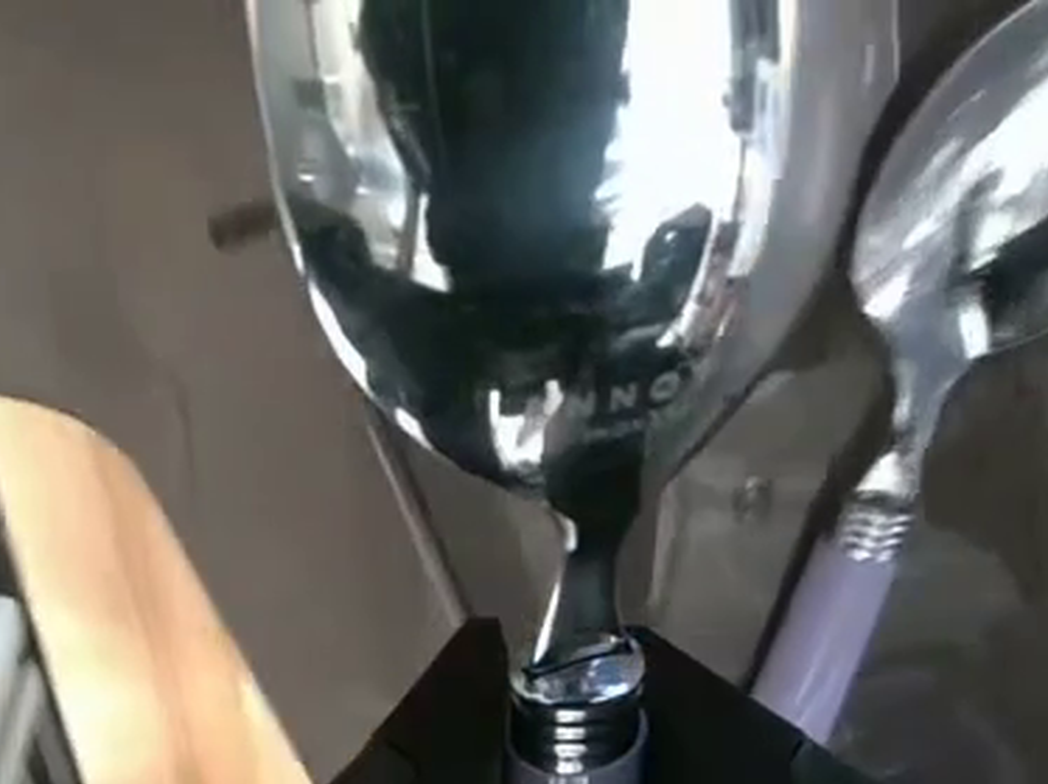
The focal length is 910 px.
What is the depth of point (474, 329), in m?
0.067
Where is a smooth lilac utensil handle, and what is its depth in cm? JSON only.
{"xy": [802, 684], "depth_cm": 17.2}
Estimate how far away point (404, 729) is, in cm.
7.5
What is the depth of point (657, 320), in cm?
6.7
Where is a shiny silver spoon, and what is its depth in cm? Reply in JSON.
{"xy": [1032, 158], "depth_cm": 12.7}
